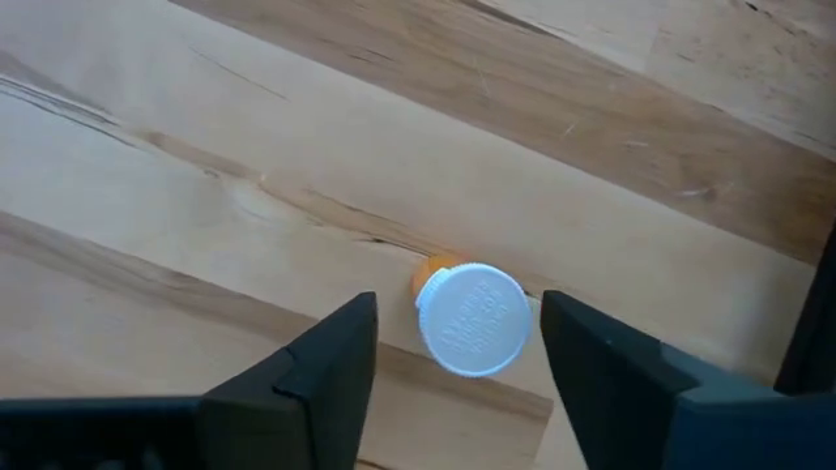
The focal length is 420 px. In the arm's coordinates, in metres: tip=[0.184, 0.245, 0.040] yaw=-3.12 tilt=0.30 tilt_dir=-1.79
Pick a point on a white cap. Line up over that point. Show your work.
White cap: at (472, 302)
Where the gripper would land: (467, 307)
Error right in the image ≈ 0.000 m
Error up in the image ≈ 0.003 m
Image right, in the arm's axes = (cos(yaw), sin(yaw)) = (cos(-3.12), sin(-3.12)) = (-1.000, -0.022)
Image up, in the arm's axes = (-sin(yaw), cos(yaw)) = (0.022, -1.000)
Move = error right · image right + error up · image up = 0.000 · (-1.000, -0.022) + 0.003 · (0.022, -1.000) = (0.000, -0.003) m
Target = tip + move = (0.184, 0.245) + (0.000, -0.003) = (0.184, 0.242) m
Distance to move = √(0.000² + (-0.003)²) = 0.003 m
Lined up already (within 0.02 m)? 0.003 < 0.02, so yes
